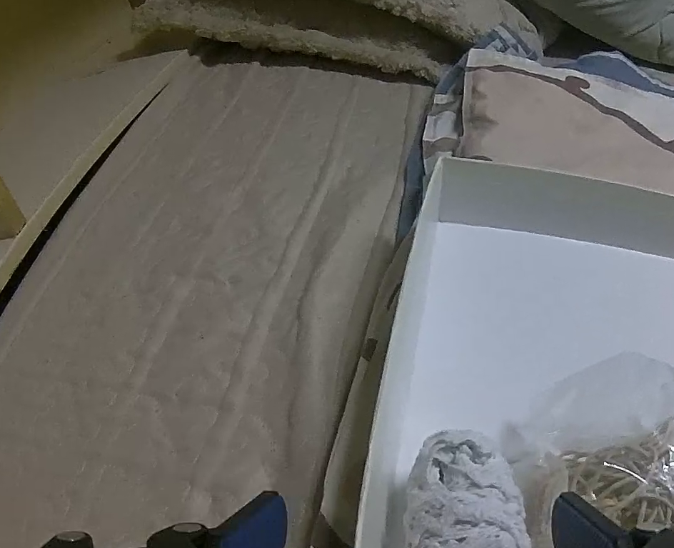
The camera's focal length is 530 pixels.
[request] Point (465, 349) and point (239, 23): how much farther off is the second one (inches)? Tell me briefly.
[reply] The depth of point (239, 23) exceeds that of point (465, 349) by 12.8 inches.
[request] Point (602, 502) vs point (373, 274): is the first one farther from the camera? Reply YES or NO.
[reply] NO
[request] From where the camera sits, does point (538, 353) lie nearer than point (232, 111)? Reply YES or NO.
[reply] YES
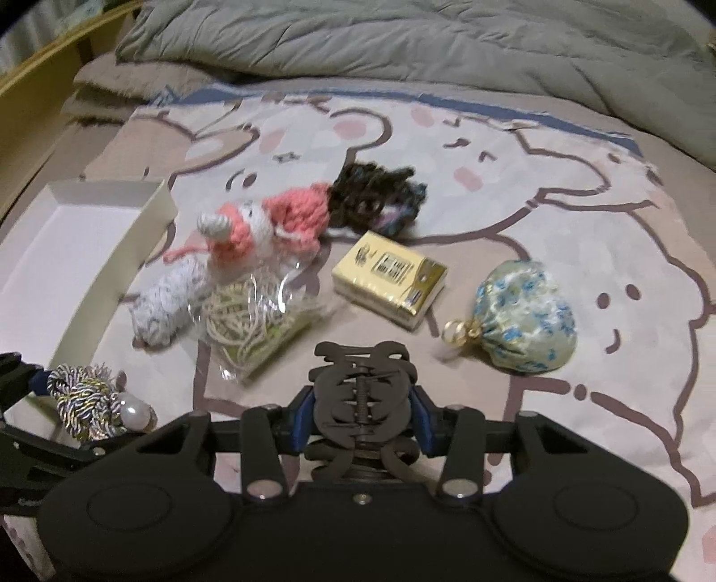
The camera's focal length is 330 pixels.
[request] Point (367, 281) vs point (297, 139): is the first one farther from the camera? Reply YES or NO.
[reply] NO
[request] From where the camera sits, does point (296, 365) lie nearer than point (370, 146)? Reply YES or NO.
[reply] YES
